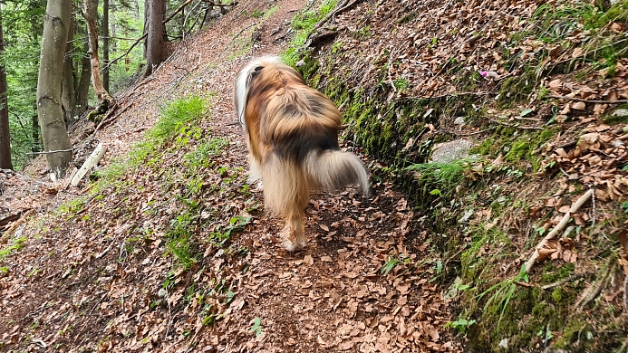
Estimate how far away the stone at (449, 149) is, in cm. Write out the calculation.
Edge pixels: (430, 155), (472, 146)
True span ~ 37.4 cm
Span in pixels = sqrt((472 - 430)**2 + (155 - 146)**2) = 43 px
Focal length ~ 450 px
Distance from the camera = focal length * true span / span in pixels = 450 * 37.4 / 43 = 391.4 cm
